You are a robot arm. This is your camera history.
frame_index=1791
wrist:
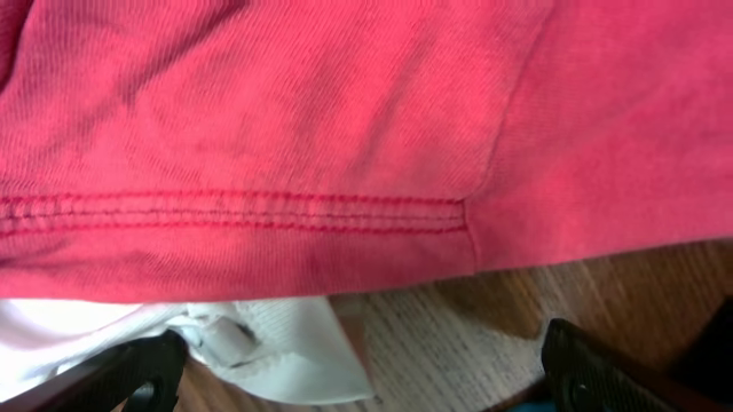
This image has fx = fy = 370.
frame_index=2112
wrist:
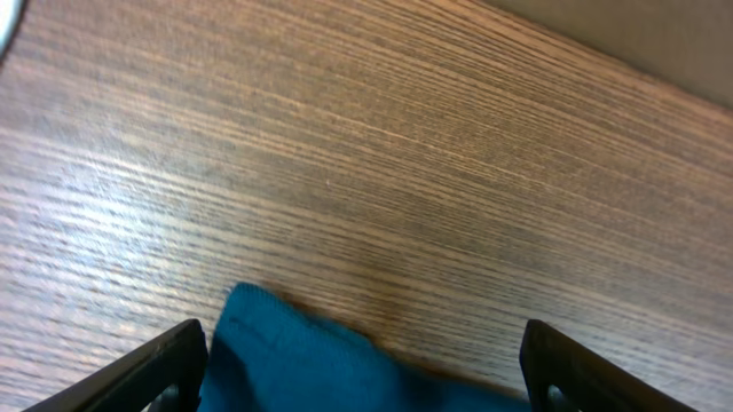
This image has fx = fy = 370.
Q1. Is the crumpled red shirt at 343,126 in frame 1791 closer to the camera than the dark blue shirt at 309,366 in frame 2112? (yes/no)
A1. Yes

